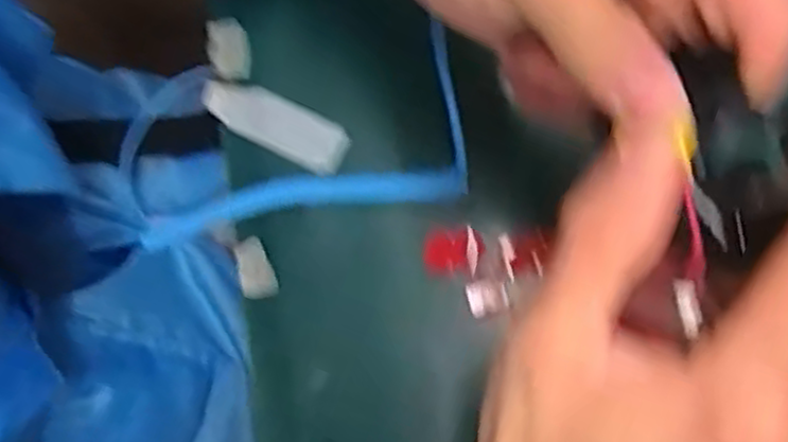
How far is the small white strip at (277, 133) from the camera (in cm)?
32.4
